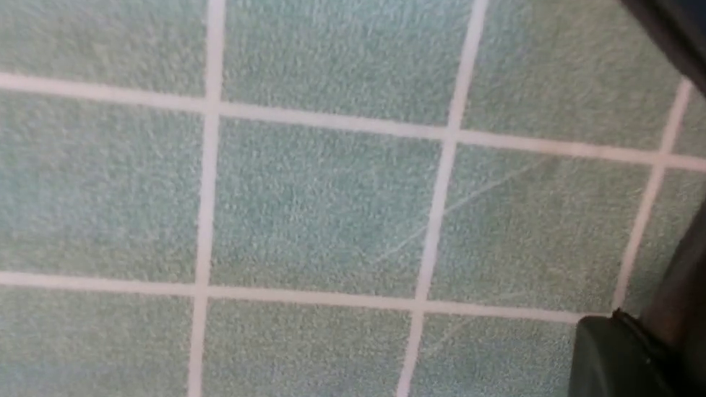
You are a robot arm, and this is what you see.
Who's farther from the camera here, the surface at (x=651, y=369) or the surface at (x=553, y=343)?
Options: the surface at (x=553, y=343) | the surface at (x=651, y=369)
the surface at (x=553, y=343)
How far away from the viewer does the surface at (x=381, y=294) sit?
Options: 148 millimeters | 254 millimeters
148 millimeters
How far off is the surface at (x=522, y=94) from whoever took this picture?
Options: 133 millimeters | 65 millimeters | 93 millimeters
133 millimeters
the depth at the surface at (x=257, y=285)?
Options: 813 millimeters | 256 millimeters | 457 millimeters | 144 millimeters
144 millimeters
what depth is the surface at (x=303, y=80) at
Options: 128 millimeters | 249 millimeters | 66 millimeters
128 millimeters
